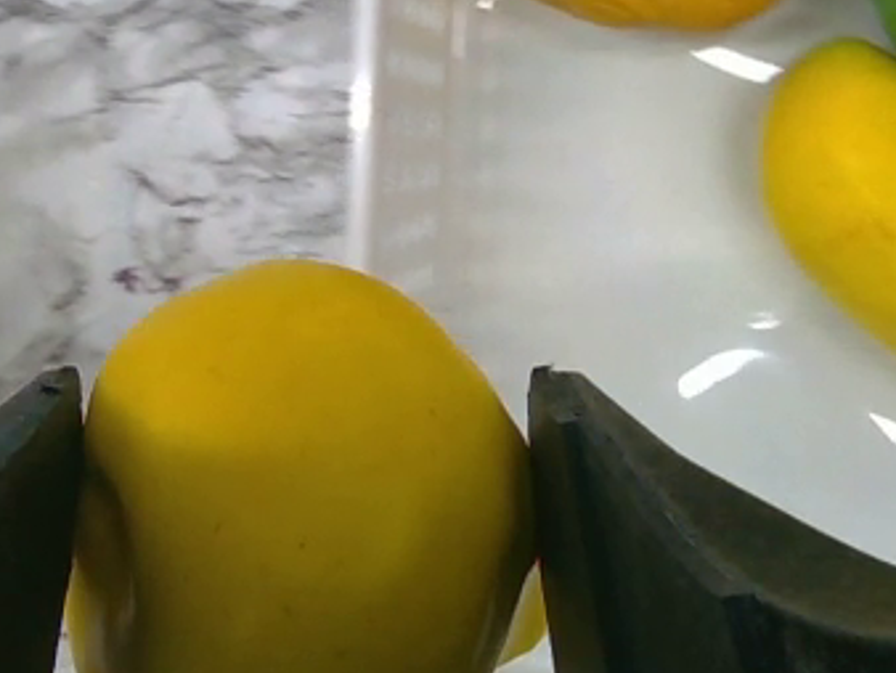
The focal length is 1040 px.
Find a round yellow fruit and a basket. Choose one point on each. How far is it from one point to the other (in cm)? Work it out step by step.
Round yellow fruit: at (303, 560), depth ≈ 11.7 cm
Basket: at (552, 176), depth ≈ 32.0 cm
Gap across the image ≈ 8.8 cm
Depth gap = 32.0 − 11.7 = 20.3 cm
Straight-line distance = √(gap across the image² + depth gap²) = √(8.8² + 20.3²) = 22.1 cm
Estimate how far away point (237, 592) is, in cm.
11.7
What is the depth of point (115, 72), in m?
0.355
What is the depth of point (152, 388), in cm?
12.7
